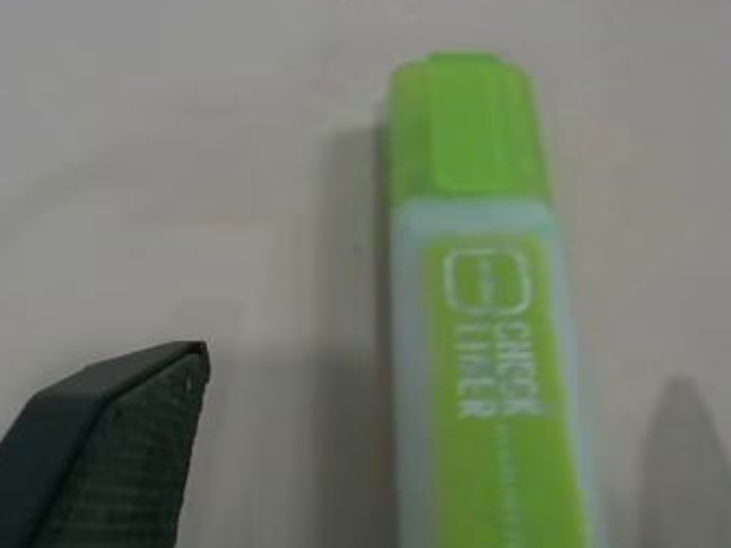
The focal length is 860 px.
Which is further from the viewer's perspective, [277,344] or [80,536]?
[277,344]

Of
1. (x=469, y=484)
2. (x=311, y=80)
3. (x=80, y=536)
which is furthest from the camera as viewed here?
(x=311, y=80)

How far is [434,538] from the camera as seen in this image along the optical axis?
0.089m

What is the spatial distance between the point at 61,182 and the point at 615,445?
0.309 feet

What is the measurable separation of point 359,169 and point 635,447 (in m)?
0.062

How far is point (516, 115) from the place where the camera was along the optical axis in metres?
0.123

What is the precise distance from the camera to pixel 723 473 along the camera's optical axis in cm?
10.6

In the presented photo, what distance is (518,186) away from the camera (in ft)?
0.379

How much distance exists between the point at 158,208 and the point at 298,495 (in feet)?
0.172

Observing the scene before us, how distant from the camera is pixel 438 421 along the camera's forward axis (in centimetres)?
9.6

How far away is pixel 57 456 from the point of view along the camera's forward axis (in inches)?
2.68

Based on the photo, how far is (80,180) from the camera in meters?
0.138

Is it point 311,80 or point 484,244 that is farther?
point 311,80

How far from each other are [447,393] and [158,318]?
48 millimetres

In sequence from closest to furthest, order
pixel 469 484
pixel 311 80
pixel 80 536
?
1. pixel 80 536
2. pixel 469 484
3. pixel 311 80

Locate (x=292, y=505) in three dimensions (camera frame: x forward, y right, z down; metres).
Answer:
(0.108, -0.009, 0.030)

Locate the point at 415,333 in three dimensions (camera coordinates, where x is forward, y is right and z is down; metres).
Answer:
(0.104, 0.006, 0.007)

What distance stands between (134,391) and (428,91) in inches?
2.59

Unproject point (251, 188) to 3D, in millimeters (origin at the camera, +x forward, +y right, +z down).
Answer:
(137, -18, -13)

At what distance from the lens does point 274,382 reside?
11.8 centimetres

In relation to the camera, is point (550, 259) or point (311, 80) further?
point (311, 80)

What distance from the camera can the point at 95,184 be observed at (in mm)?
138

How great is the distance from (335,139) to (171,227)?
3.1 centimetres
